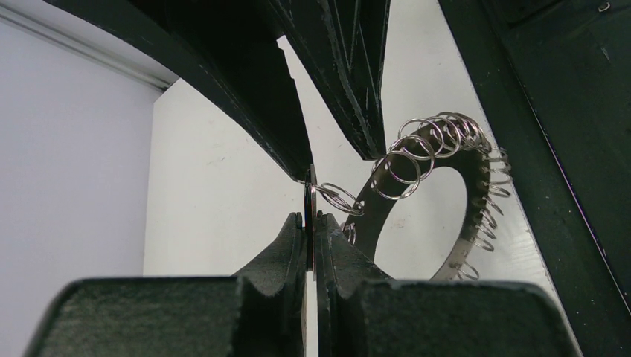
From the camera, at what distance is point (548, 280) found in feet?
0.857

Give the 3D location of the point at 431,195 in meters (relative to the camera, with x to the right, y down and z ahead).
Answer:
(0.116, 0.015, 0.336)

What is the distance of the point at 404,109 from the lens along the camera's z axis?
1.241 feet

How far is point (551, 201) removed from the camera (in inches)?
10.75

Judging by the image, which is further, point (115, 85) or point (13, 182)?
point (115, 85)

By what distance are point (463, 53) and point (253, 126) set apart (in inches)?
12.05

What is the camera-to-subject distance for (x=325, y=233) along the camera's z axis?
0.366ft

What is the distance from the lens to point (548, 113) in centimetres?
28.7

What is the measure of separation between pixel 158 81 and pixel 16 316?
58.2cm

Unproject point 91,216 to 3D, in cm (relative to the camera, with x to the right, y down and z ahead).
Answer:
(-45.8, 6.8, 64.1)

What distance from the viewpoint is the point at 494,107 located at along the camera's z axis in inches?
12.49

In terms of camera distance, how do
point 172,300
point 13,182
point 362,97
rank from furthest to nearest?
point 13,182 > point 362,97 > point 172,300

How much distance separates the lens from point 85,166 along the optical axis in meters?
0.661

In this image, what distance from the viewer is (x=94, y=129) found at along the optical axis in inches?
27.50

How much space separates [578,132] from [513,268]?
127 millimetres

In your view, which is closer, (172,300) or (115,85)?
(172,300)

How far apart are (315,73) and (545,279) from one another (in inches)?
10.48
